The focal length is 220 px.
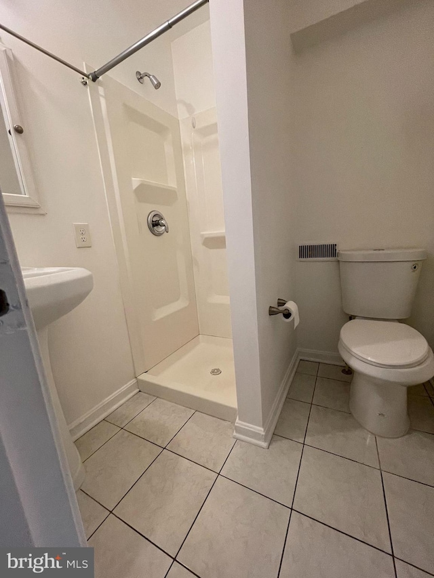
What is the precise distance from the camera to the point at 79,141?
1.12 meters

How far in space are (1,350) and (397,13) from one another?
205 centimetres

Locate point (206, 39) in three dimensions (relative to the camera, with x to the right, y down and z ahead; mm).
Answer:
(-74, -1763, 1572)

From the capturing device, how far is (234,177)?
796mm

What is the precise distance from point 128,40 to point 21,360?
1911 mm

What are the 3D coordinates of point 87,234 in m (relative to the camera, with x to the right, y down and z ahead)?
(-0.68, -0.29, 1.17)

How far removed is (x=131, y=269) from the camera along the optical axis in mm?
1391

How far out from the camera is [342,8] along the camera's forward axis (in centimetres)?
110

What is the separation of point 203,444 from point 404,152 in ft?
6.03

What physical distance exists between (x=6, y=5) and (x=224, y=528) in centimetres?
211

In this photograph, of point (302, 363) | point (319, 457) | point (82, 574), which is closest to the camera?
point (82, 574)

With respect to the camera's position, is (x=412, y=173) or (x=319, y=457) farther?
(x=412, y=173)

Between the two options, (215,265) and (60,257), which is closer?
(60,257)

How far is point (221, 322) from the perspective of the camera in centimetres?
195

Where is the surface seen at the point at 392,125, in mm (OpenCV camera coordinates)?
(952, -888, 1209)

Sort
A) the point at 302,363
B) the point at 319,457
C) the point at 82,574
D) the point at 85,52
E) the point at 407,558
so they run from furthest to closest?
the point at 302,363, the point at 85,52, the point at 319,457, the point at 407,558, the point at 82,574

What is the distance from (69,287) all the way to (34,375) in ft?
1.57

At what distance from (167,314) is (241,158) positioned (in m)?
1.21

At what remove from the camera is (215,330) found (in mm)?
1993

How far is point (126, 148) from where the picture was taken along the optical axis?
133 centimetres

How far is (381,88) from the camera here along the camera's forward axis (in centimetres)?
120

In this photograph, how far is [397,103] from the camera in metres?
1.18

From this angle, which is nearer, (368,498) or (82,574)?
(82,574)
